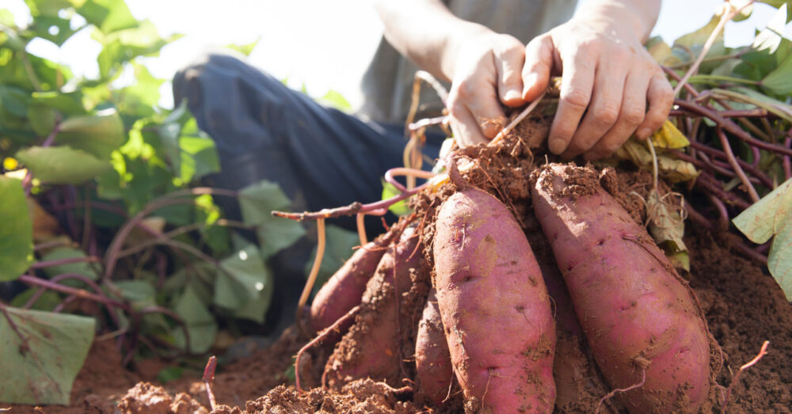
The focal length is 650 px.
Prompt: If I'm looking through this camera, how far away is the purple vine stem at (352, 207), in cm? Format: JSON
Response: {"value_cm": 53}

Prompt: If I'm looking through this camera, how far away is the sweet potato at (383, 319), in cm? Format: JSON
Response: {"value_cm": 53}

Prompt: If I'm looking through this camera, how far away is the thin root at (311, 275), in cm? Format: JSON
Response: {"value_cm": 58}

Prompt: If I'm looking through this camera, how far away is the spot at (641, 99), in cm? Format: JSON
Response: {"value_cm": 50}

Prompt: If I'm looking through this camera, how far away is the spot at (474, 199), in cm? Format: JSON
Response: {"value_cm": 48}

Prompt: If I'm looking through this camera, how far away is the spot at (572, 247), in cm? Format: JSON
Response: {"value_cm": 47}

